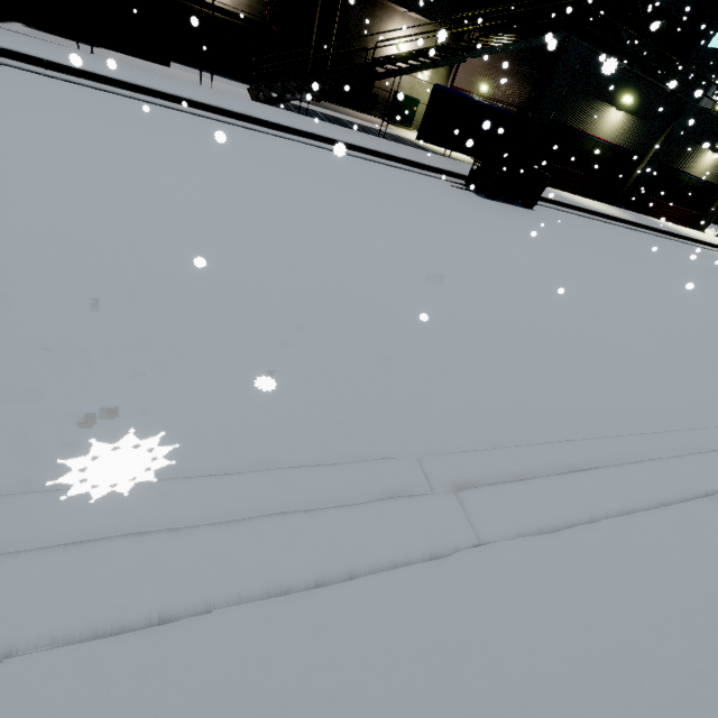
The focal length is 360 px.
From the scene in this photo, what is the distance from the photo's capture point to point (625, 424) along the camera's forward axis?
3.97 meters

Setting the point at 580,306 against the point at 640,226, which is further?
the point at 640,226

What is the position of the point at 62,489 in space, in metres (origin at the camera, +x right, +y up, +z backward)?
(-1.55, -0.68, -1.88)

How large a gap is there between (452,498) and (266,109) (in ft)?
43.5

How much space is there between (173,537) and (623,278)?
1081 centimetres

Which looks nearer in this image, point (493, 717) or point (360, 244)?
point (493, 717)

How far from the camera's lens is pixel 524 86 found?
15977 mm

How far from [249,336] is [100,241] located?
6.74 feet

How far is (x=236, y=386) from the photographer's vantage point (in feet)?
9.21

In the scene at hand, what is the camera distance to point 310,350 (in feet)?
11.1

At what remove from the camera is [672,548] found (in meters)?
2.47

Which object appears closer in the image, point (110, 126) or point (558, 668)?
point (558, 668)

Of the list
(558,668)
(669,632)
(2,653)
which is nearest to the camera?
(2,653)

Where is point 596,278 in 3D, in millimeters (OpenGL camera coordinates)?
(5442, 1840, -8234)

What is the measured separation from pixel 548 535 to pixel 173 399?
8.71 feet

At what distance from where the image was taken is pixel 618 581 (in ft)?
7.06

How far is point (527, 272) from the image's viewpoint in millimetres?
7168

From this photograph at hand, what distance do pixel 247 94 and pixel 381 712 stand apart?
1732cm

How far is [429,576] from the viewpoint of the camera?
6.14 ft

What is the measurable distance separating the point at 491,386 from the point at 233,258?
10.8ft

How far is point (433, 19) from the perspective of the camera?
1759 cm

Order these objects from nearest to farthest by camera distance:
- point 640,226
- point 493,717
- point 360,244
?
point 493,717 → point 360,244 → point 640,226

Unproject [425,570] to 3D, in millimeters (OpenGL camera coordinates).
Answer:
(351, -1112, -1888)
